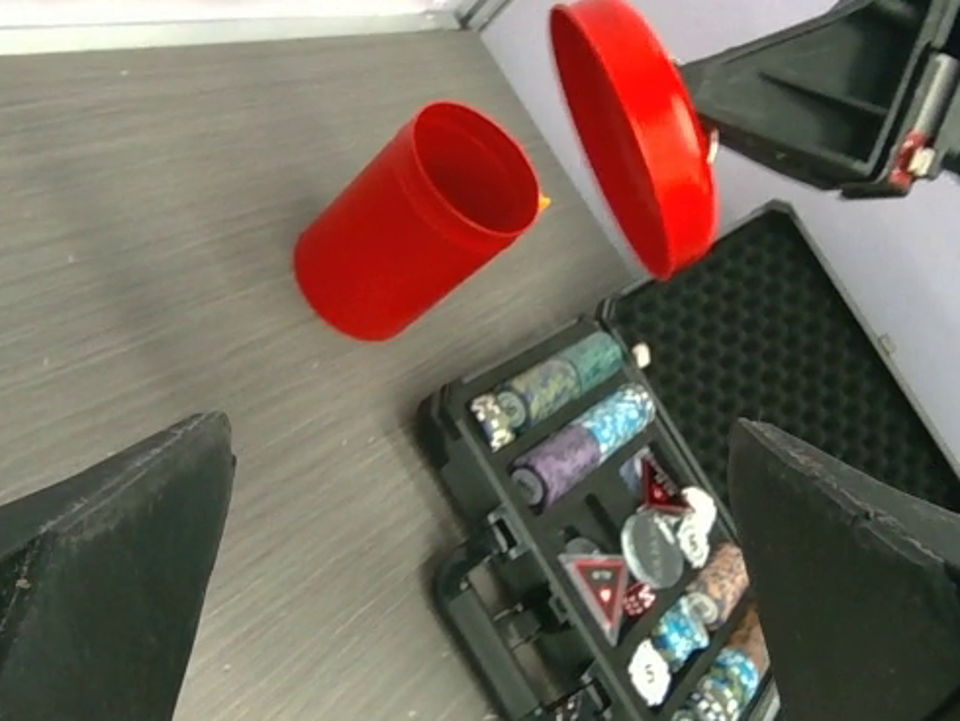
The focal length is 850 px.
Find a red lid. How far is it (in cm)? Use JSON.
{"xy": [645, 138], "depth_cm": 27.1}
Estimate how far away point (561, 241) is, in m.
0.85
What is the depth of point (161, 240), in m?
0.55
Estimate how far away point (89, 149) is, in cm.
54.6
